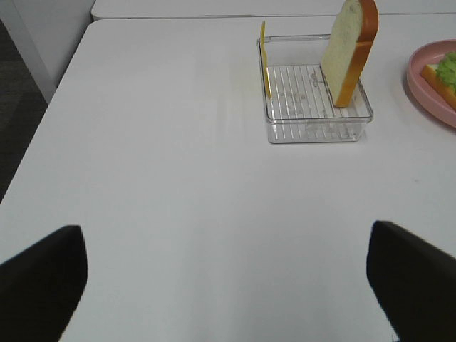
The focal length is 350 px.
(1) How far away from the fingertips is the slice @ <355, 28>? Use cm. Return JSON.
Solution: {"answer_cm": 41.3}
